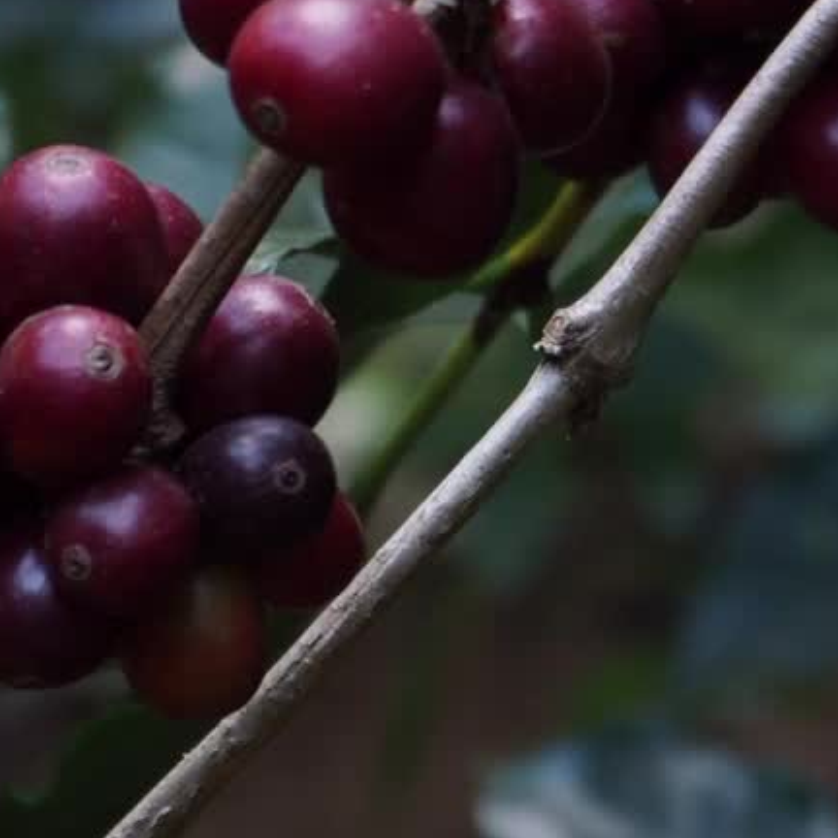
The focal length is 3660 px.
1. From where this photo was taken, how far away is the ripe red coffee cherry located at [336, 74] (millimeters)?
Approximately 235 millimeters.
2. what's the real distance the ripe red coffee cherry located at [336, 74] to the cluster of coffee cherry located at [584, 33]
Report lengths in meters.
Approximately 0.025 meters.
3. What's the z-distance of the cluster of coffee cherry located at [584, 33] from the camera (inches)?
Approximately 9.9 inches.
